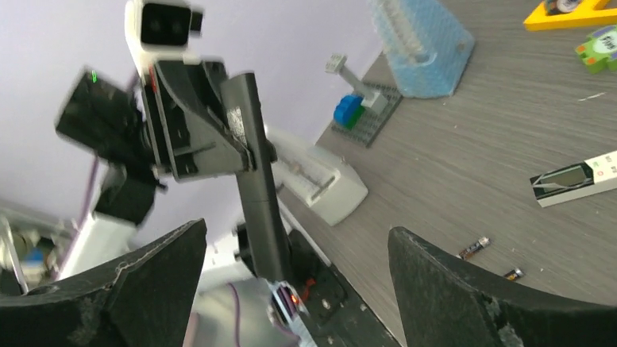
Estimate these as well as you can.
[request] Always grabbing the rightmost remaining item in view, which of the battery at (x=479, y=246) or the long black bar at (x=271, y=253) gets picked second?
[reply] the long black bar
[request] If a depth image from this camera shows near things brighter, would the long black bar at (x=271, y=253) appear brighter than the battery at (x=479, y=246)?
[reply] yes
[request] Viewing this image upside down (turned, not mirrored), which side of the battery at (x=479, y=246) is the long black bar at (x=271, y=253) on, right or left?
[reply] right
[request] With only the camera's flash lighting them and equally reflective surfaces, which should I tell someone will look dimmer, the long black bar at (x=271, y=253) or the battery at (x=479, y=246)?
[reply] the battery
